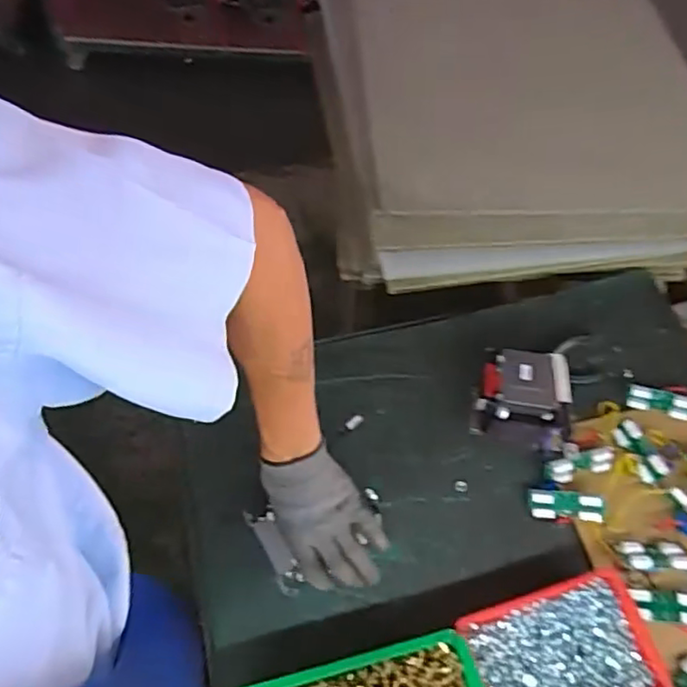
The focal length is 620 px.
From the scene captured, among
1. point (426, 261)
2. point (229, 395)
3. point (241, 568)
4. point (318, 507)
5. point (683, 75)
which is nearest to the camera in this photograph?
point (229, 395)

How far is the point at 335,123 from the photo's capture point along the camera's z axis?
134.3 cm

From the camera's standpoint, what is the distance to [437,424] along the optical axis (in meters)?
0.83

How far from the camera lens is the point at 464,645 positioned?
2.116ft

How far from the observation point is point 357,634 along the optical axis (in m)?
0.71

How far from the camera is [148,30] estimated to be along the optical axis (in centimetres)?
216.0

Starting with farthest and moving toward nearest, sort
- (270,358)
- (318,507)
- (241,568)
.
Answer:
1. (241,568)
2. (318,507)
3. (270,358)

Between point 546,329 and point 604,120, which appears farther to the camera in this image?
point 604,120

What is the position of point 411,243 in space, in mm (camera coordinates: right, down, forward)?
(100, -146, 895)

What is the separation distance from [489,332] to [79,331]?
2.337 ft

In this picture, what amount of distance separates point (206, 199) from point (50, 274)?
142 mm

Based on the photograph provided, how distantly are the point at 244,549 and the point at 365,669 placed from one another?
0.22 meters

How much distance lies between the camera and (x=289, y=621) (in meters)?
0.72

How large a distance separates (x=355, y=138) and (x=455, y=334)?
0.63m

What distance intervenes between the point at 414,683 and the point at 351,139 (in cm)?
105.6

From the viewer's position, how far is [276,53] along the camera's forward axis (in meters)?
2.16

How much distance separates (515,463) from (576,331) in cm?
22.4

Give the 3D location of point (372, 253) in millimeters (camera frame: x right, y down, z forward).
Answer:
(43, -131, 901)

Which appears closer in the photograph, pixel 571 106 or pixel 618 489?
pixel 618 489

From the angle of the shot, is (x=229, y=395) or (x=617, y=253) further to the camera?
(x=617, y=253)

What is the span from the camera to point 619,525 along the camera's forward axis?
2.536 ft

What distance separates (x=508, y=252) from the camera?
2.929ft

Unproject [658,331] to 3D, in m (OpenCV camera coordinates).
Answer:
(0.482, -0.018, 0.927)
